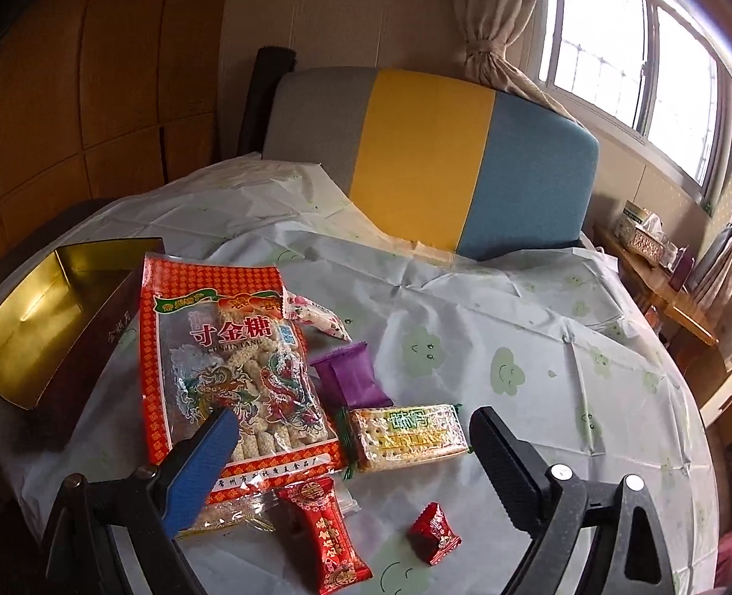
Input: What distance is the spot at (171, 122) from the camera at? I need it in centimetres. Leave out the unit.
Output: 94.6
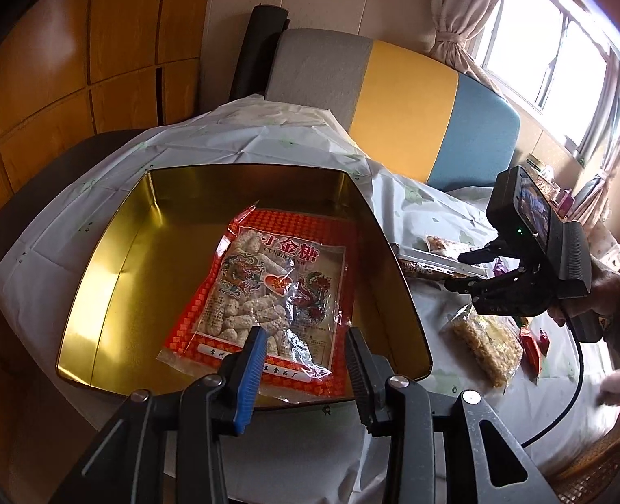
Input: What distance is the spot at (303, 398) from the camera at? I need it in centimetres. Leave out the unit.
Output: 15.9
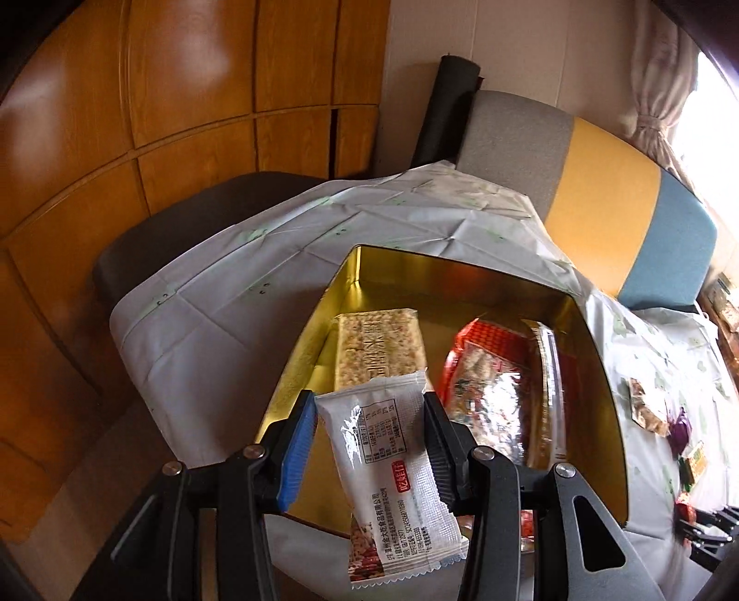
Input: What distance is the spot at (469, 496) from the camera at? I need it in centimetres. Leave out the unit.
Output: 6.1
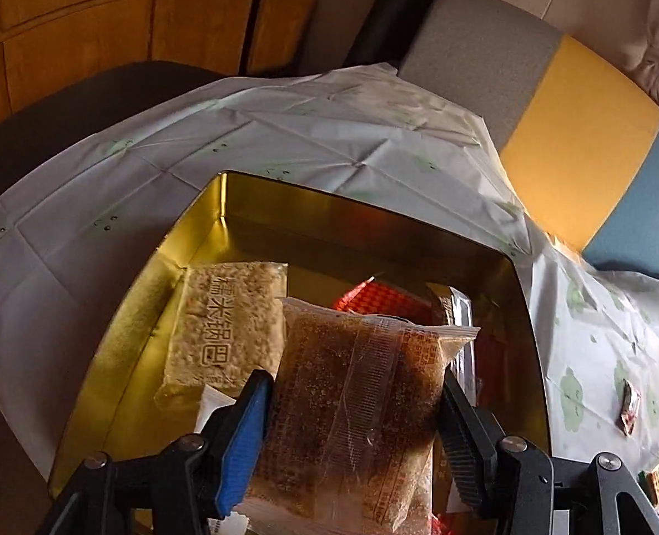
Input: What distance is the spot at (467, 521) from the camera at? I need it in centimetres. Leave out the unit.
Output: 16.6
